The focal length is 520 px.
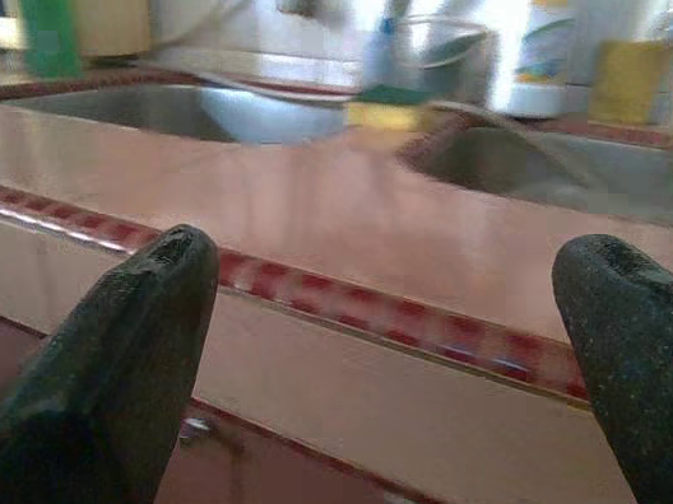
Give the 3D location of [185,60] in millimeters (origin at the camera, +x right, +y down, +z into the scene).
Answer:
(-253, -322, 850)

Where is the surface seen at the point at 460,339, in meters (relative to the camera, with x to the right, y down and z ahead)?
(0.040, 0.028, 0.164)

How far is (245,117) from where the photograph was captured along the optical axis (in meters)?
0.73

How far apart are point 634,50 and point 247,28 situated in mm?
536

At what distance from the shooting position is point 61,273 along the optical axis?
0.24 metres

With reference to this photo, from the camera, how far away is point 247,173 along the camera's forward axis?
31.1 cm

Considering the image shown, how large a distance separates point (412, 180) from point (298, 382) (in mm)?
165

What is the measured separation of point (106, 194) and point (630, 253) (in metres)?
0.25

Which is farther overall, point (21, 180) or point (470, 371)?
point (21, 180)

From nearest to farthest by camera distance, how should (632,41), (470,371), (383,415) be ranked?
1. (470,371)
2. (383,415)
3. (632,41)

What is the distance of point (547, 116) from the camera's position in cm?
57.3

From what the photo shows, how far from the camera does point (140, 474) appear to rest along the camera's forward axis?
2.66 inches

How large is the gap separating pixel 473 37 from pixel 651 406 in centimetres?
56.6

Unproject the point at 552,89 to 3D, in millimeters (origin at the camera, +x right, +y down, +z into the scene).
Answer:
(241, -181, 559)

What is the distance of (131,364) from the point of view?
64 millimetres

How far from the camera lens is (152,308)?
7.0 cm

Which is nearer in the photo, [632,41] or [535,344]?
[535,344]

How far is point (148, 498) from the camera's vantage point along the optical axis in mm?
71

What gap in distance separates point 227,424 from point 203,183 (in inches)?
5.16

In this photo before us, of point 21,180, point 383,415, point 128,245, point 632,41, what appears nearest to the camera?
point 383,415

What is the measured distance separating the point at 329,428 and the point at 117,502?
141mm

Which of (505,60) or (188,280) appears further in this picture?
(505,60)

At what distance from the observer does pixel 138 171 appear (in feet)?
1.00
